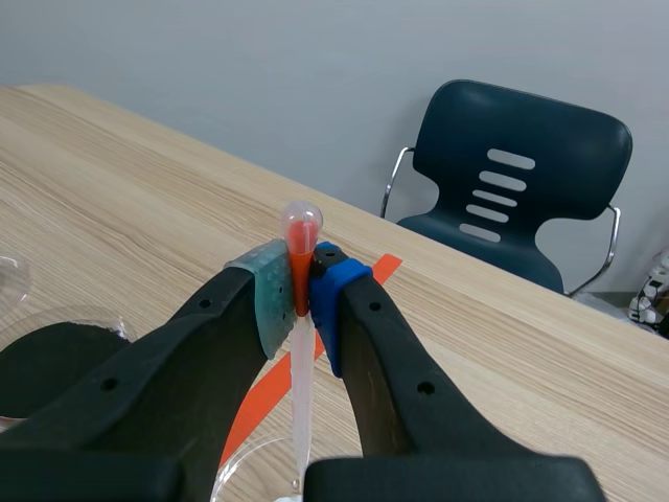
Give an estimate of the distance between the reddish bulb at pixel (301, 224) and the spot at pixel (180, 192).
approx. 40 centimeters
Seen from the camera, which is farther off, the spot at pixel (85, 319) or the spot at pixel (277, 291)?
the spot at pixel (85, 319)
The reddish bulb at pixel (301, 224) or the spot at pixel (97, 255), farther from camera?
the spot at pixel (97, 255)
